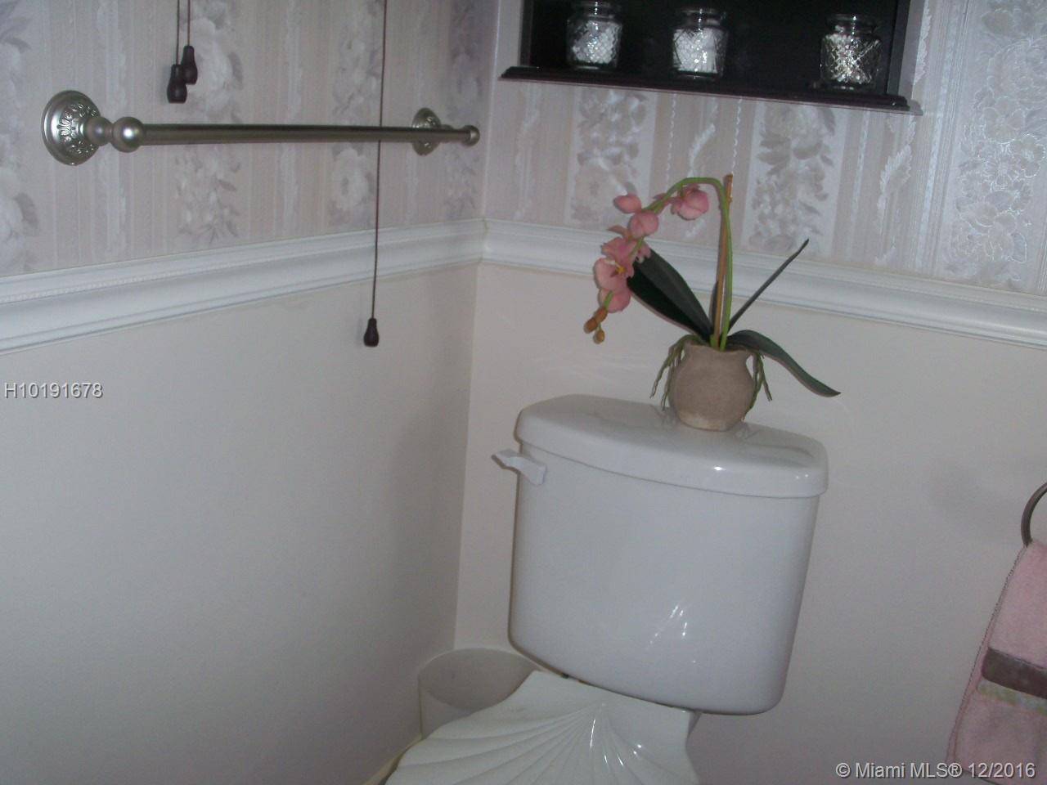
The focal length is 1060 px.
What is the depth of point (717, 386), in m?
1.423
